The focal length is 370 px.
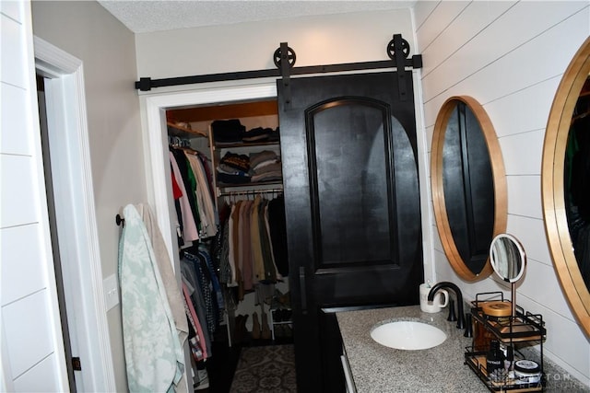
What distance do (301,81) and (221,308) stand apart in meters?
2.05

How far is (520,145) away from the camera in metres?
1.13

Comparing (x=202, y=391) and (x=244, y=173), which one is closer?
(x=202, y=391)

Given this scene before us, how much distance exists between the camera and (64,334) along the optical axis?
5.01ft

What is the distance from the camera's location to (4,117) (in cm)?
64

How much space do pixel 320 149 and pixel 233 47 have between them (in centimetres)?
73

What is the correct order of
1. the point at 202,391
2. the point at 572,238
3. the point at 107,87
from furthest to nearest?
the point at 202,391
the point at 107,87
the point at 572,238

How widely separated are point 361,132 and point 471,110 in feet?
2.12

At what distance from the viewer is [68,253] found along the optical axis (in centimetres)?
147

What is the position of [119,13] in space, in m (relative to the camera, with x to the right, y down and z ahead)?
(-0.85, -0.89, 1.78)

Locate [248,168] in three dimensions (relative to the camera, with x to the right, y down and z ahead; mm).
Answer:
(-445, -264, 3529)

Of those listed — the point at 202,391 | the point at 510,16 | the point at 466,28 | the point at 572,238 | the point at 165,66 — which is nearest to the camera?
the point at 572,238

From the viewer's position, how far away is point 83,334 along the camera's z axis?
1.49 meters

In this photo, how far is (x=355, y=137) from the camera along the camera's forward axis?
6.37 feet

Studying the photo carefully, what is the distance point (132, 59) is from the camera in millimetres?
1971

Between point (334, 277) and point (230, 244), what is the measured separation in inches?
61.2

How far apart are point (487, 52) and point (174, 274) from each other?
178cm

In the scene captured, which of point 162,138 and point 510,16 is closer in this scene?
point 510,16

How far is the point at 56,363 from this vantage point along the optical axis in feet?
2.34

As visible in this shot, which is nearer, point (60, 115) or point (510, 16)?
point (510, 16)

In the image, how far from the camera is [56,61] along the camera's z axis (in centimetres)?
133

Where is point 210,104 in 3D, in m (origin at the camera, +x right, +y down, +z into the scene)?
(-0.46, -0.51, 2.04)

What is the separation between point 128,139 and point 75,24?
0.57 metres
